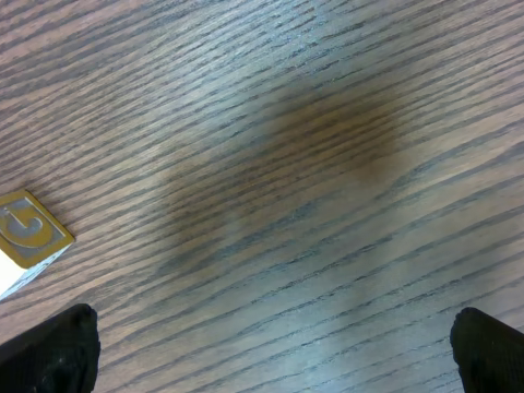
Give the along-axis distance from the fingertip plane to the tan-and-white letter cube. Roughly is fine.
3 centimetres
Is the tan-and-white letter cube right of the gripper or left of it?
left
